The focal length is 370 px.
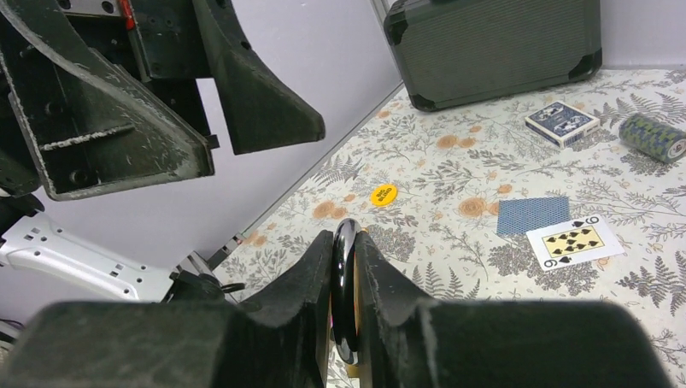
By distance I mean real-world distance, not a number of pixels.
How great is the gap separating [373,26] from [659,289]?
2.687ft

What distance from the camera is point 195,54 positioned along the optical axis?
221 millimetres

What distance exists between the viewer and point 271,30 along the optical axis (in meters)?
0.786

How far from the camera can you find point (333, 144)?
0.970m

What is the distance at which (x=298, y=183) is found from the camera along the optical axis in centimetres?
84.9

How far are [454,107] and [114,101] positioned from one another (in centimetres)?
70.8

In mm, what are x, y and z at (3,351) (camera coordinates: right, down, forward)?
(-614, 285, 666)

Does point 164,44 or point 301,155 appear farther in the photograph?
point 301,155

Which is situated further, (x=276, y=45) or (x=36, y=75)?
(x=276, y=45)

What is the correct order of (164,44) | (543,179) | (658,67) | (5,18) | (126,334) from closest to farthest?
(126,334) → (5,18) → (164,44) → (543,179) → (658,67)

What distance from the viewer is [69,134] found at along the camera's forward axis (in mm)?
162

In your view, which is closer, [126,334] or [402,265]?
[126,334]

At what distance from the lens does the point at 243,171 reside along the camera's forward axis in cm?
83.6

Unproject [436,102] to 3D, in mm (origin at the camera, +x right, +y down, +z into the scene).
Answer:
(190, -188, 753)

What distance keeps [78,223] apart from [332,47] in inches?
25.58

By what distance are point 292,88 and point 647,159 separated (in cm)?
66.9

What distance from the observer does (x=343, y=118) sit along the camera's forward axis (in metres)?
0.966

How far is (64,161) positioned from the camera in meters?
0.160

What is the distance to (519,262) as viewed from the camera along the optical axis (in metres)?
0.454

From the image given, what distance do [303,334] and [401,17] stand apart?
68.7cm

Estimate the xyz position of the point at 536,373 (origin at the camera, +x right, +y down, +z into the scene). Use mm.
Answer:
(16, 15, 30)

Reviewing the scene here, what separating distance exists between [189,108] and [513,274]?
0.403 metres

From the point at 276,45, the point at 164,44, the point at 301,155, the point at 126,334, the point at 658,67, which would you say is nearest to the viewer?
the point at 126,334
